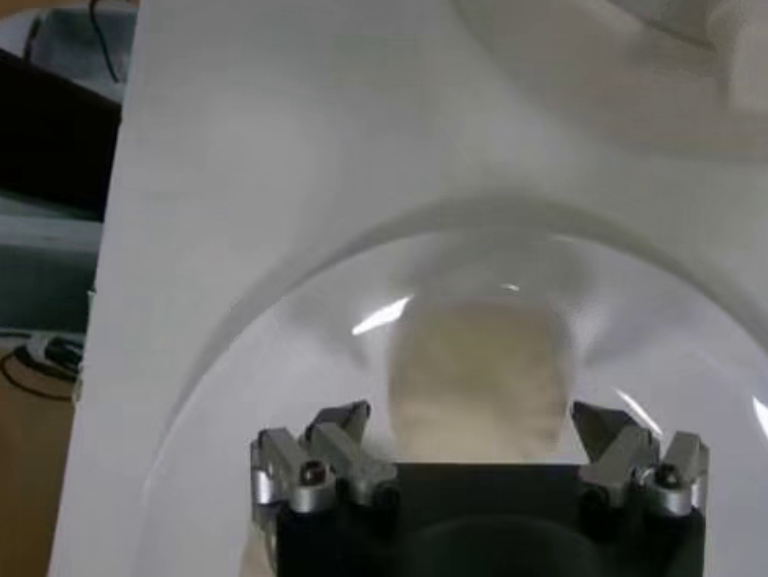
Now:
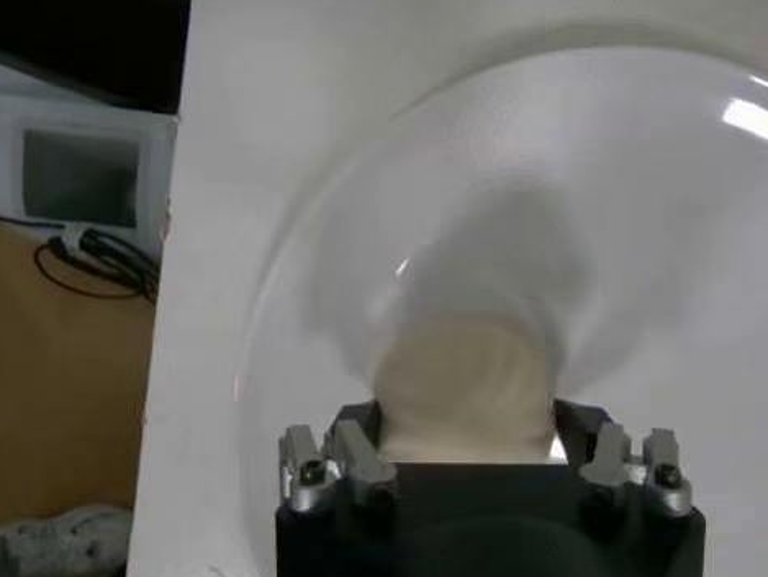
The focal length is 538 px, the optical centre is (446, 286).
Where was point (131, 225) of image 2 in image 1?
hidden
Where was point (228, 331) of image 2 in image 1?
[136, 489]
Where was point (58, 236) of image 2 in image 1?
[24, 346]
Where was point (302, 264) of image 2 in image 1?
[199, 430]
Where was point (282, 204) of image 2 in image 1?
[190, 364]
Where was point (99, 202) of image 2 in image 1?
[67, 312]
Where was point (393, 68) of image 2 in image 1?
[293, 237]
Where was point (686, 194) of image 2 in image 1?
[556, 348]
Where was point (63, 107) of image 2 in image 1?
[36, 223]
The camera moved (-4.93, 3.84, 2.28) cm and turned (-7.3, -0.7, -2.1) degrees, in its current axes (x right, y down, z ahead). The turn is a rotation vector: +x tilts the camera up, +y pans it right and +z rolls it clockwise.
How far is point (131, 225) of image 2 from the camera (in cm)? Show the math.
Same point in image 1: hidden, so can't triangulate
Depth by eye ≈ 77.2 cm
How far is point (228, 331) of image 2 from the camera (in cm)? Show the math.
Same point in image 1: (136, 489)
Lens distortion: small
Without the rotation = (136, 489) rotated by (7.3, 0.7, 2.1) degrees = (150, 402)
Shift in x = 150 - 228 = -78 px
Pixels from centre = 150 - 446 = -296 px
Depth = (focal length × move right - pixels from centre × move ahead) / shift = (538 × (-4.93) - (-296) × 2.28) / (-78) = (-2652.34 - (-674.88)) / (-78) = -1977.46 / (-78) = 25.4 cm
